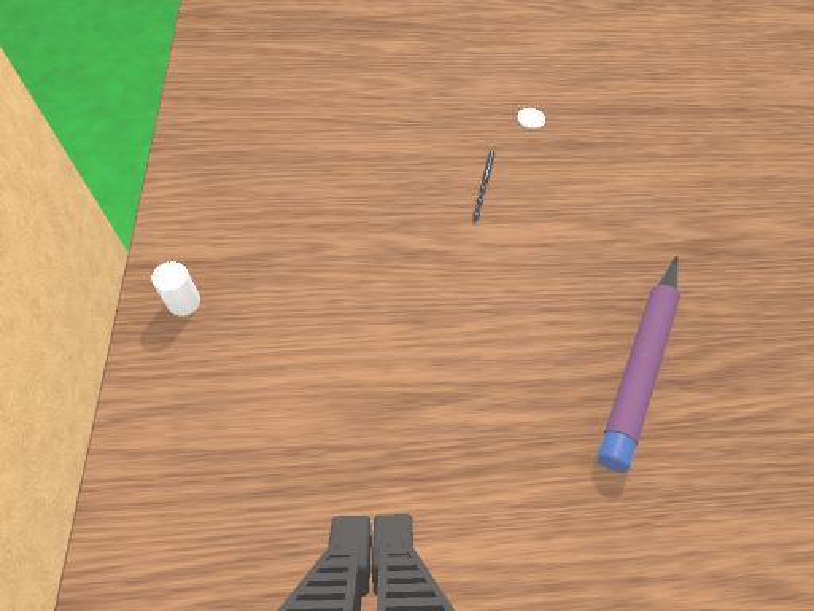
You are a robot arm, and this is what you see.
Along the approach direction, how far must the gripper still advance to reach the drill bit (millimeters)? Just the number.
279

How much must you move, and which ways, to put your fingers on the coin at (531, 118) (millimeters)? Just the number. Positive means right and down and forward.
(108, -53, 340)

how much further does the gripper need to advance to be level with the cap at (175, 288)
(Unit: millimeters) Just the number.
172

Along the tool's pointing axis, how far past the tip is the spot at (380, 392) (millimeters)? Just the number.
151

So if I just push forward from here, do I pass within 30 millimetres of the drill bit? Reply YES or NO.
NO

